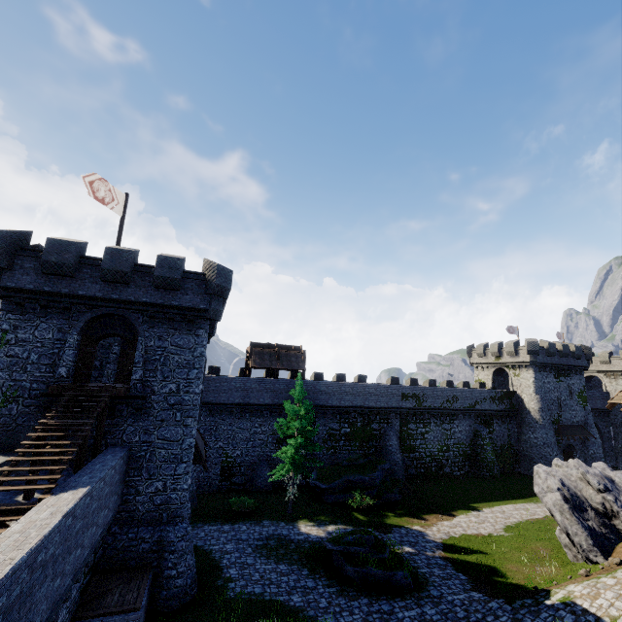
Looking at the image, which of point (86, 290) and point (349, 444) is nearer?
point (86, 290)

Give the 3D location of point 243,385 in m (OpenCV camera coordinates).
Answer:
(-6.82, 7.51, 31.42)

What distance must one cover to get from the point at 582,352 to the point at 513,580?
129 ft

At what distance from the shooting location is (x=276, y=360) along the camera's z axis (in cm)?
3384

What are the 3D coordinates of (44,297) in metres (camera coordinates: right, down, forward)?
(-13.41, -0.66, 15.63)

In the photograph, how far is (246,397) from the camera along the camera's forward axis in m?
31.3

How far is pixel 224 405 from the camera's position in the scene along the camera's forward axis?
3062 cm

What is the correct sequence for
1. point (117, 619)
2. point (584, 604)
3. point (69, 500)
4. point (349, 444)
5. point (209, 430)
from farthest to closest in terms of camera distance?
point (349, 444)
point (209, 430)
point (584, 604)
point (117, 619)
point (69, 500)

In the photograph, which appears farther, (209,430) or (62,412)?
(209,430)

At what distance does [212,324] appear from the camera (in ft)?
62.8

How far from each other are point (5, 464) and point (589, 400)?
65139 mm

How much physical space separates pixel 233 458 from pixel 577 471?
87.6 ft

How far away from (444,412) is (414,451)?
622 cm

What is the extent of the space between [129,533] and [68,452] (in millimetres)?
7109

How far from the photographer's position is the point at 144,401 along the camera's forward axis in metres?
16.2

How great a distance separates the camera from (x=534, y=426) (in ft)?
130

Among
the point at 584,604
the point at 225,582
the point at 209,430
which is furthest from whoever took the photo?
the point at 209,430

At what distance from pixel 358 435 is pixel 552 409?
1064 inches

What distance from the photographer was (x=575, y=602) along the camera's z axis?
42.8 ft

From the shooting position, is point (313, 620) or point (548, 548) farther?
point (548, 548)

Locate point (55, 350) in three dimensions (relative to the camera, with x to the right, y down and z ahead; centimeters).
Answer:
(-1292, 199, 1575)

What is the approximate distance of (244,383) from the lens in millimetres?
31484

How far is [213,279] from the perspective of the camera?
708 inches
